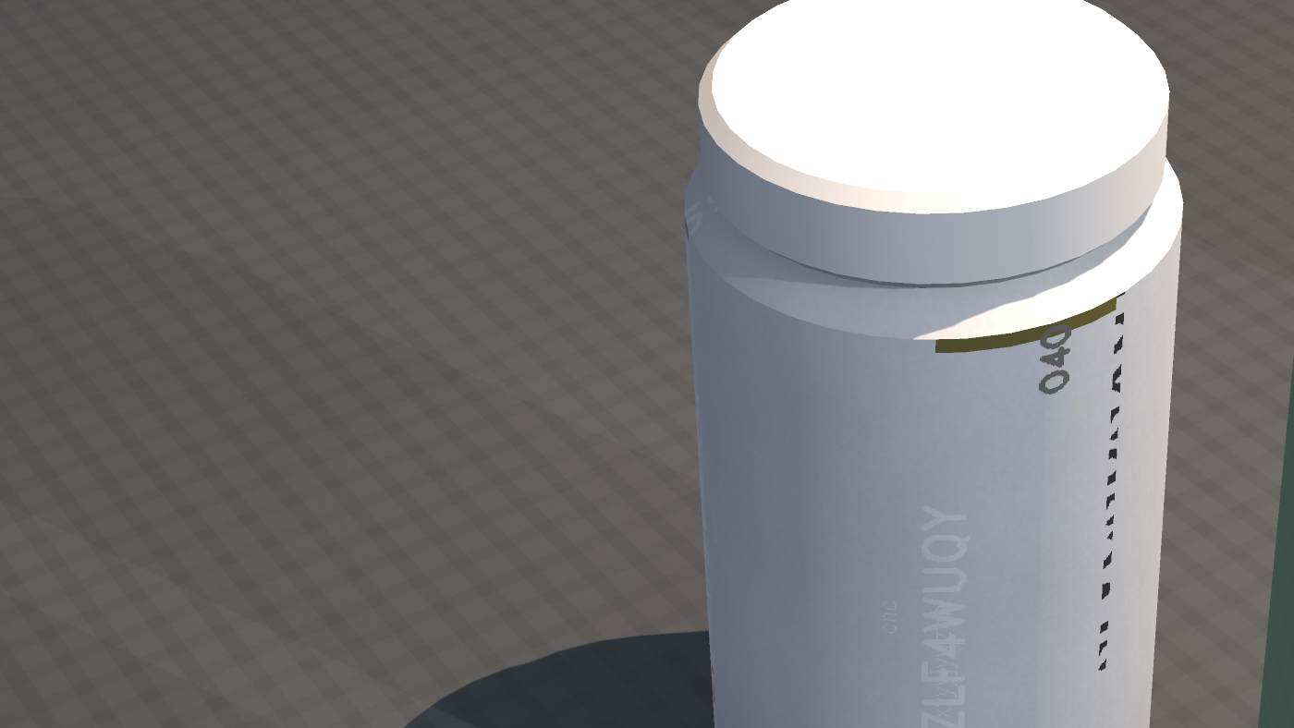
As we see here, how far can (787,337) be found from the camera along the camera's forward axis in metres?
0.376

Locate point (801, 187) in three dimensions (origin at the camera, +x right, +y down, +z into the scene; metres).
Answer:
(0.020, -0.023, 0.365)

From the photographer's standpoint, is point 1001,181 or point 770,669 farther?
point 770,669

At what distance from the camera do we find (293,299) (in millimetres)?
581

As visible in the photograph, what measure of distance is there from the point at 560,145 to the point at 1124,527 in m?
0.254

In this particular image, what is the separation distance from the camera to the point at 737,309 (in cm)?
38.2

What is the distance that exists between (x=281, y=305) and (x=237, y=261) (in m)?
0.021

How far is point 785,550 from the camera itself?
1.309 ft

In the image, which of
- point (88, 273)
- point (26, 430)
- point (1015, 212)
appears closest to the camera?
point (1015, 212)

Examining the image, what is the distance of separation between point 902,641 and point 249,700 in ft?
0.442

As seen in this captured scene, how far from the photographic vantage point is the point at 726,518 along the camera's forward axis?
41.0 cm

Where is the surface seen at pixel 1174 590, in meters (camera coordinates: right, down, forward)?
(0.093, 0.040, 0.489)

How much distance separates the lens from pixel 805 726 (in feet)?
1.367

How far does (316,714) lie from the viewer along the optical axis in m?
0.476

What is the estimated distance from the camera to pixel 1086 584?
1.311 ft

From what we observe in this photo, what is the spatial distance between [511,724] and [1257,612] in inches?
5.18

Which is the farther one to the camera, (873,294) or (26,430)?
(26,430)

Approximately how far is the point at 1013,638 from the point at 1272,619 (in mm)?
102

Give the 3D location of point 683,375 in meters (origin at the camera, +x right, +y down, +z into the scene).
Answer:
(0.007, 0.002, 0.551)

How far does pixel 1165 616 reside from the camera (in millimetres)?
484

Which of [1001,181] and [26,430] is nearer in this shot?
[1001,181]

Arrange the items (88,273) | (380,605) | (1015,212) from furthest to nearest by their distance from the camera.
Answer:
(88,273) → (380,605) → (1015,212)
